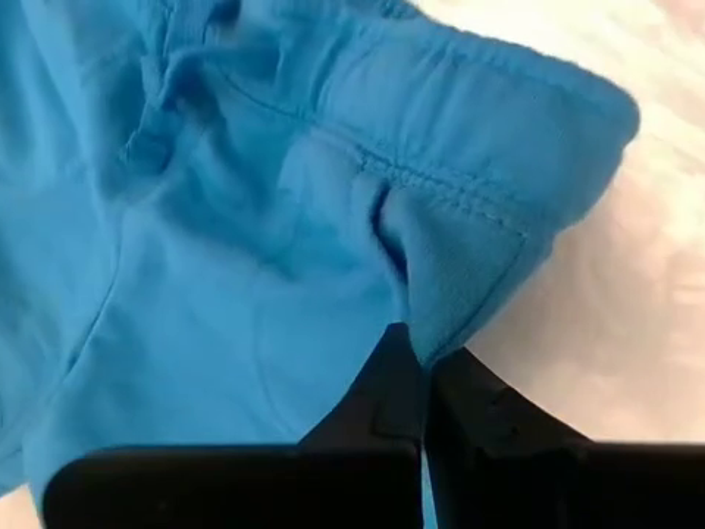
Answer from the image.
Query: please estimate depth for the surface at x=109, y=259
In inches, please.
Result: Maybe 7.0 inches.
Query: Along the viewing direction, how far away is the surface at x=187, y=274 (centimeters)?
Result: Estimated at 16.3 centimeters.
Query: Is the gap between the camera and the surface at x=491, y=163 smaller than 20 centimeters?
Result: Yes
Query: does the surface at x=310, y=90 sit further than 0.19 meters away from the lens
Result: No
